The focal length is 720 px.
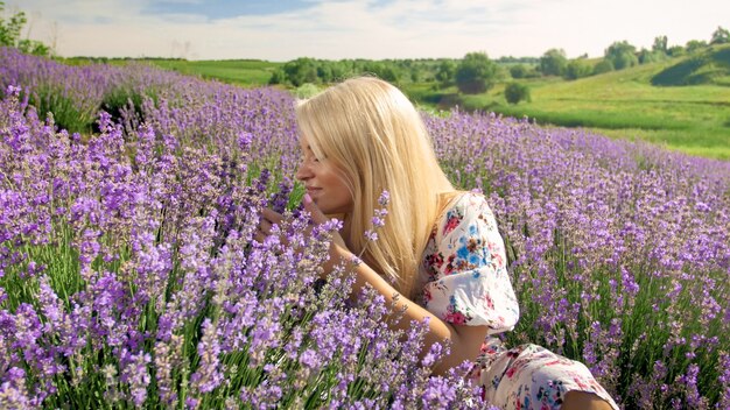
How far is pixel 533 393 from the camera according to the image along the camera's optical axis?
2.00 m

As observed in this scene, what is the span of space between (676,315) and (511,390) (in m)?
1.10

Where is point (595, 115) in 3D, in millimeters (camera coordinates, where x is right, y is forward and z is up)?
(5967, 18531, 2311)

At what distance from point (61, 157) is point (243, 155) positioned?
20.7 inches

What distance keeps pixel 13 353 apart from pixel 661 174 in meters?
5.66

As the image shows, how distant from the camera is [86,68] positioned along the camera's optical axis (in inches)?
389

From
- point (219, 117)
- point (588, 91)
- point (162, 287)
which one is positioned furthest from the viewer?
point (588, 91)

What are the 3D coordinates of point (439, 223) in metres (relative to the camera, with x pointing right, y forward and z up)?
(0.24, 2.31, -0.06)

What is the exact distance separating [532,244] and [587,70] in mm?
25381

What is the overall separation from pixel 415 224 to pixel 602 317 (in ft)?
3.40

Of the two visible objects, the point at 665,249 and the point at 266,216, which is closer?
the point at 266,216

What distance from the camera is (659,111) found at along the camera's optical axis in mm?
18453

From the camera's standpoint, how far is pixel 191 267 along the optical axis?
1340 millimetres

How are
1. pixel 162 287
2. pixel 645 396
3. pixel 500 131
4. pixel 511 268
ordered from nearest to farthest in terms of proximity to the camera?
pixel 162 287
pixel 645 396
pixel 511 268
pixel 500 131

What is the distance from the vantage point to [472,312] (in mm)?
2084

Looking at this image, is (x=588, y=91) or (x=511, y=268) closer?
(x=511, y=268)

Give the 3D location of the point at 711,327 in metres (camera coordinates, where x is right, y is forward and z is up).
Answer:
(1.35, 2.79, -0.48)

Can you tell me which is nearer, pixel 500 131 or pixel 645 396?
pixel 645 396

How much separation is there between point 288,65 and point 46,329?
655 inches

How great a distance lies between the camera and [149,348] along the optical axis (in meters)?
1.46

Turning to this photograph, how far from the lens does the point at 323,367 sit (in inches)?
57.8

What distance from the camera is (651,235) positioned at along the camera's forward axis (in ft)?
10.2

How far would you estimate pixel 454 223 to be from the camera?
7.39ft
